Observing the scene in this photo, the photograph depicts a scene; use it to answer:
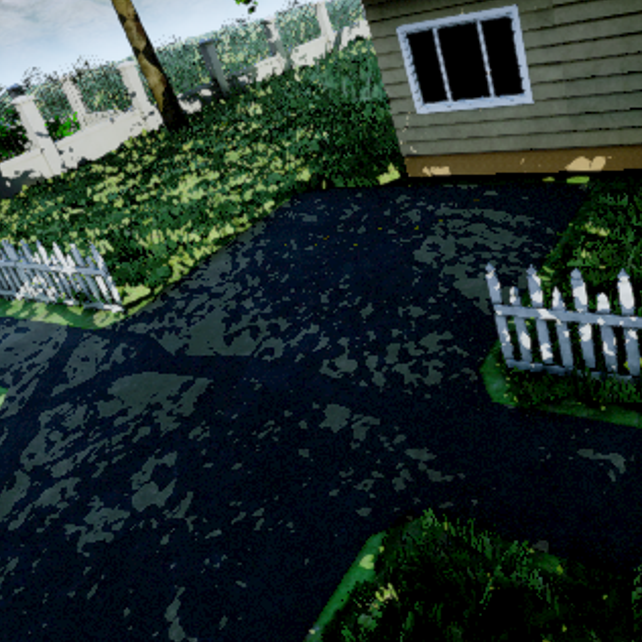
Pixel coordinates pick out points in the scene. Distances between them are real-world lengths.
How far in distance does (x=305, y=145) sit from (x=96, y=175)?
5993 mm

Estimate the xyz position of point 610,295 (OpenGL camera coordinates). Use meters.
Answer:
(2.76, 0.25, -5.89)

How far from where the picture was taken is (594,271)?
6.63 m

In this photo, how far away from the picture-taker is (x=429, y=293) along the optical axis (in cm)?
736

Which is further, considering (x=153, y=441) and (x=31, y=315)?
(x=31, y=315)

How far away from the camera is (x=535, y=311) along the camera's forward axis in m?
5.28

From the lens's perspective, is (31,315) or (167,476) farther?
(31,315)

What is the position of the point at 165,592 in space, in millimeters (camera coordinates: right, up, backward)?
(-1061, -1895, -5218)

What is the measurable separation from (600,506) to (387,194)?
6.85 metres

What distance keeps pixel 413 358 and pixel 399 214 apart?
11.7 feet

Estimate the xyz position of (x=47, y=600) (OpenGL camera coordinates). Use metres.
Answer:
(-1.99, -2.04, -5.60)

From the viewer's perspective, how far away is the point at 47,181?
18.0 meters

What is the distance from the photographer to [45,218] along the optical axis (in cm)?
1439

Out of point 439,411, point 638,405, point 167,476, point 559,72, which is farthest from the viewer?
point 559,72

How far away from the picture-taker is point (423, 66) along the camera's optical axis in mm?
9546

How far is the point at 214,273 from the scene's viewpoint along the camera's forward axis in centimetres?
979

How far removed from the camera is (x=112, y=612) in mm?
5253

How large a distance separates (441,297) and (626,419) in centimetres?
268

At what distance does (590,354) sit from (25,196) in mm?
15615

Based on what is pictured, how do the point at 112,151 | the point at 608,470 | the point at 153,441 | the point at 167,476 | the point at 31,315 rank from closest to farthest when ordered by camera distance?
the point at 608,470 < the point at 167,476 < the point at 153,441 < the point at 31,315 < the point at 112,151

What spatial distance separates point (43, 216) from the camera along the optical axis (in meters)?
15.1

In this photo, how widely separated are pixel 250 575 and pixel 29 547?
222 centimetres
